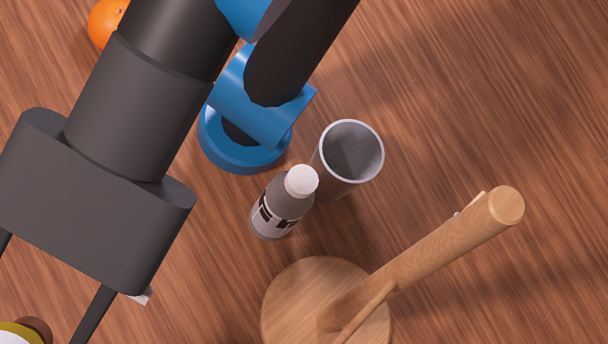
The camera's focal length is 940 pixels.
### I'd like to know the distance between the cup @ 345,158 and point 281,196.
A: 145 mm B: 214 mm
A: 145 mm

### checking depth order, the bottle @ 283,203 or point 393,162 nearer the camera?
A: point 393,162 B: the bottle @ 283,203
B: the bottle @ 283,203

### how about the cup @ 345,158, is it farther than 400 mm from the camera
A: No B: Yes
B: Yes

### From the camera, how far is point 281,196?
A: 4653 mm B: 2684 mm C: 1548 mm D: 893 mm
D: 893 mm

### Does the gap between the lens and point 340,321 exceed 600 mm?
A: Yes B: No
A: Yes

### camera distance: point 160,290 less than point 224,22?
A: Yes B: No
B: No

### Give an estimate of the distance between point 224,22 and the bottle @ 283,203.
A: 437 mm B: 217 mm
A: 437 mm

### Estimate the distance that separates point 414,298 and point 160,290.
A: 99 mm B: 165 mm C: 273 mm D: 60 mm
C: 273 mm

